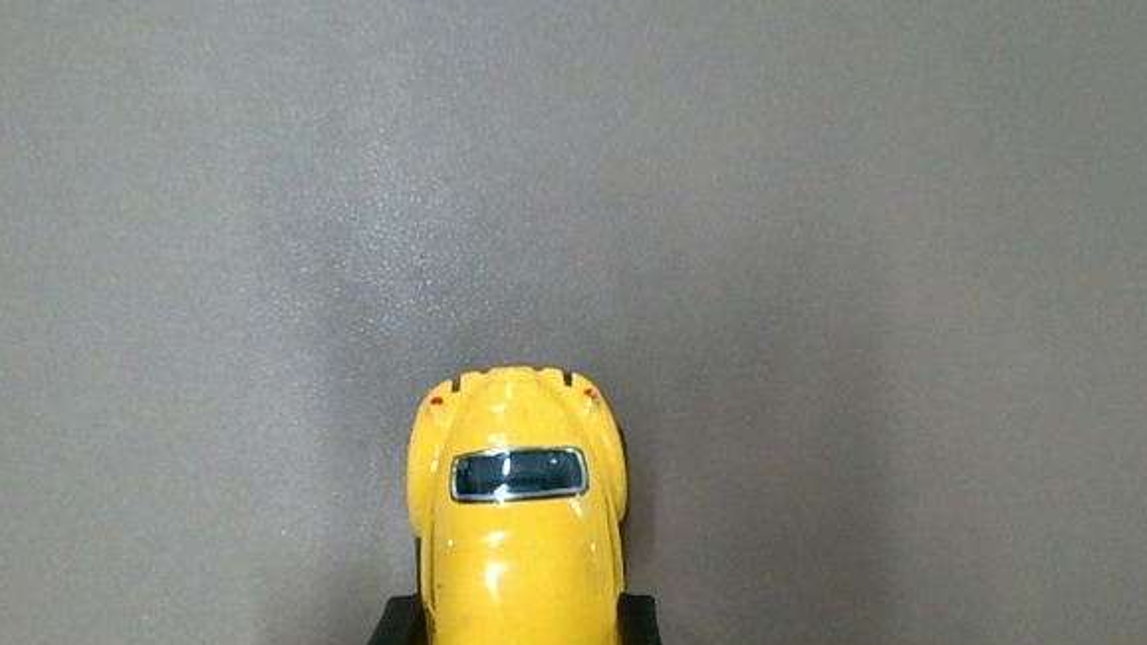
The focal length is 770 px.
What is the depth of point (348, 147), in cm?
18.0
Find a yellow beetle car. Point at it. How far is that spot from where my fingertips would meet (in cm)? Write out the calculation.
Where the fingertips would meet: pixel (521, 632), depth ≈ 16.4 cm
Yellow beetle car: pixel (516, 449), depth ≈ 14.4 cm
Ahead = object depth − fingertip depth = 14.4 − 16.4 = -2.0 cm
Right of the fingertips ≈ 0.0 cm
Down from the fingertips ≈ -4.2 cm
Straight-line distance = √(ahead² + right² + down²) = √((-2.0)² + 0.0² + (-4.2)²) = 4.7 cm
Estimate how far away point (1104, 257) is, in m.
0.191
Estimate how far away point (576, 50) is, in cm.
18.4
